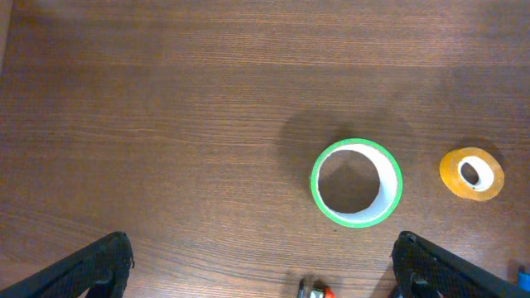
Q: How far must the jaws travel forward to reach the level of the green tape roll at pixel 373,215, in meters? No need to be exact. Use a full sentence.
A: The approach-axis offset between the TCP and the green tape roll at pixel 373,215 is 0.14 meters.
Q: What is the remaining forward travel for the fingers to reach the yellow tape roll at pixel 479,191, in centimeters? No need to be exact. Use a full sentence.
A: For the fingertips to be even with the yellow tape roll at pixel 479,191, the arm must advance 16 centimeters.
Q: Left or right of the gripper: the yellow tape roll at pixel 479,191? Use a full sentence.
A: The side of the gripper that the yellow tape roll at pixel 479,191 is on is the right.
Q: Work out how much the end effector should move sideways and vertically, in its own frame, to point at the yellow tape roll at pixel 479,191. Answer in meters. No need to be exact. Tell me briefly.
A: You'd move 0.23 meters right and 0.09 meters down.
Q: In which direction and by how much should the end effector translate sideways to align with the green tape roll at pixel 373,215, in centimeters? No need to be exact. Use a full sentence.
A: To line the gripper up with the green tape roll at pixel 373,215, it needs to move 11 centimeters right.
